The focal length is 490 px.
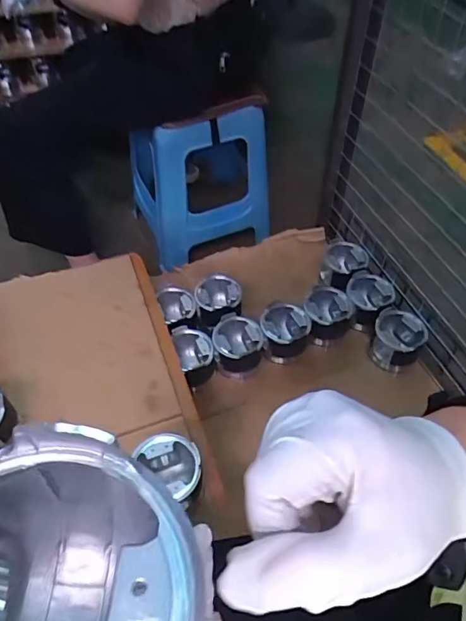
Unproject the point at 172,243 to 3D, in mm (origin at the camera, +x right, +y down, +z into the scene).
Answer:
(-172, -188, 1380)

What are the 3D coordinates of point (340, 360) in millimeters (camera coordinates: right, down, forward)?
(233, 107, 1057)

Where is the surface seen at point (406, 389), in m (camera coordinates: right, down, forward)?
(0.383, 0.174, 1.077)

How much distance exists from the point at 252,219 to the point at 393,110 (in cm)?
46.7

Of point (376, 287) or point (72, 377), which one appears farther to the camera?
point (376, 287)

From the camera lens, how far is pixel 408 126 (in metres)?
1.142

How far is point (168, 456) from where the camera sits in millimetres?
699

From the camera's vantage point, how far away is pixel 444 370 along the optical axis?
0.939 m

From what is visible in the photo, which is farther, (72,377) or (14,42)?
(14,42)

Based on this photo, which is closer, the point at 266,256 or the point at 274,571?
the point at 274,571

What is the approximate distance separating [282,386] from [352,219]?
402 millimetres

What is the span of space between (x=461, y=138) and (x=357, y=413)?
168.6 cm

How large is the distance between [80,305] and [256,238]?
0.656 meters

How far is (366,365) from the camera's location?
1.069m

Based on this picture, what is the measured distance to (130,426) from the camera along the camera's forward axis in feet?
2.608

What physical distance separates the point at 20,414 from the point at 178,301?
36.8 cm

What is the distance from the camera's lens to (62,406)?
2.646 feet

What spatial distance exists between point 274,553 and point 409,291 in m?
0.881

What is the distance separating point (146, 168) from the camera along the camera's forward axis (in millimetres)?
1229

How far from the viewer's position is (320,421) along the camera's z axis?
0.209 metres

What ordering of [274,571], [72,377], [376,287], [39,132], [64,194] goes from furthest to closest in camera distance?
[39,132], [64,194], [376,287], [72,377], [274,571]

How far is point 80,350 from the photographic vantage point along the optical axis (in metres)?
0.876

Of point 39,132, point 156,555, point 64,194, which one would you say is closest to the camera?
point 156,555
